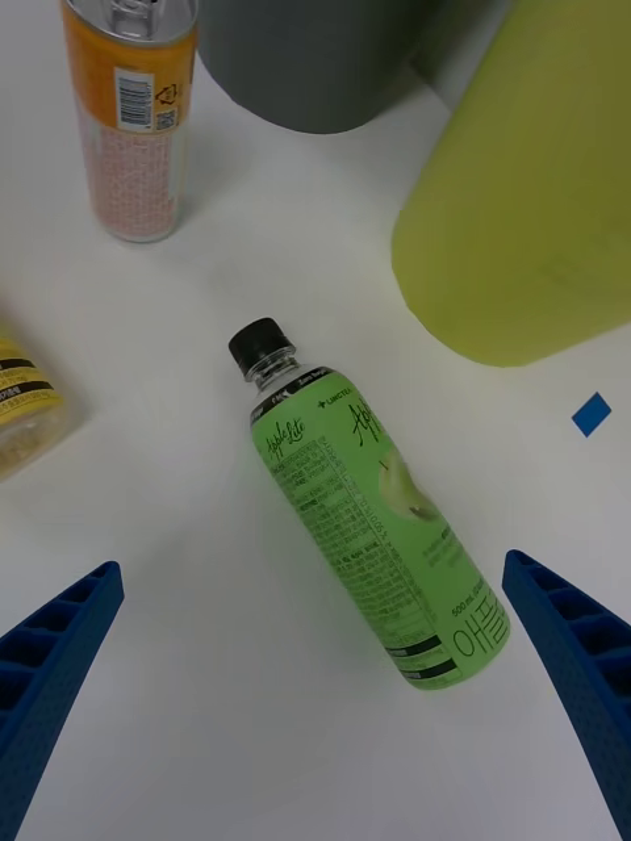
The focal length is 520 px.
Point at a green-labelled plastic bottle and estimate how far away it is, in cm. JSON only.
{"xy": [433, 611], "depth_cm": 24.1}
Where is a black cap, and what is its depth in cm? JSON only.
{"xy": [255, 343], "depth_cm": 27.2}
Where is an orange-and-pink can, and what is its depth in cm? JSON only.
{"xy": [132, 80], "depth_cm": 20.8}
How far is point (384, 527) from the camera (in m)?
0.245
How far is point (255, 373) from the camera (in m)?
0.276
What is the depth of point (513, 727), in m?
0.302
